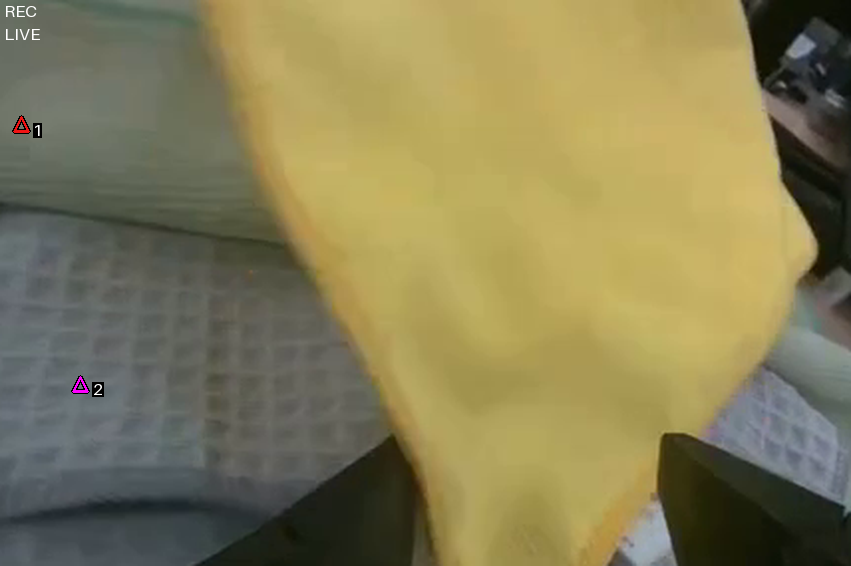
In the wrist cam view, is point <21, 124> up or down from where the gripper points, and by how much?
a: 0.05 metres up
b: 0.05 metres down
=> a
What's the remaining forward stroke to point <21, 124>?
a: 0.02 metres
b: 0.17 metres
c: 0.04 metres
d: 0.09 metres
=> c
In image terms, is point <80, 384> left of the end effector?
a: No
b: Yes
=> b
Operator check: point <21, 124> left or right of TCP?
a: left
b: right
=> a
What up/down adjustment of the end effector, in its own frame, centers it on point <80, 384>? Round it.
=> 0.01 metres up.
